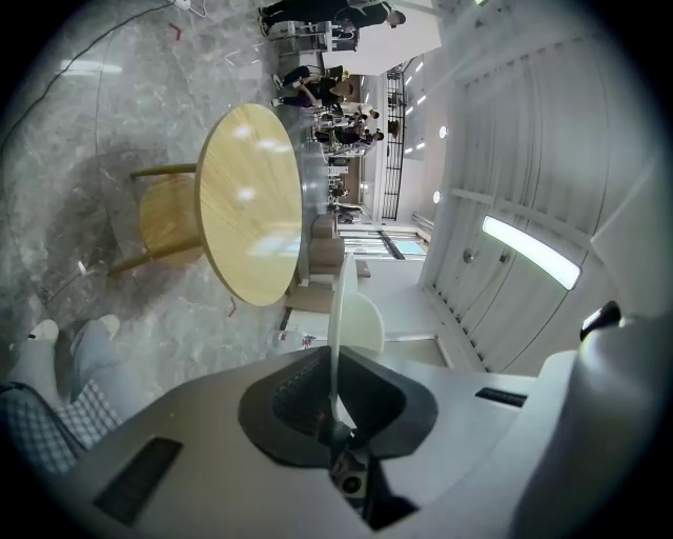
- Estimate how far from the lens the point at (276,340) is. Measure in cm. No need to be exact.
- Approx. 188 centimetres
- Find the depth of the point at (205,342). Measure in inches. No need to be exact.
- Approx. 34 inches
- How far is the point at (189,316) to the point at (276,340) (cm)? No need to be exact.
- Approx. 129 centimetres
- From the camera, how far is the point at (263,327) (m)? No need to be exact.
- Approx. 1.76 metres
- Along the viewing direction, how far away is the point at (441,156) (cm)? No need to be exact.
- Approx. 491 centimetres
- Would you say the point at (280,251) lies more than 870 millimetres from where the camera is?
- No
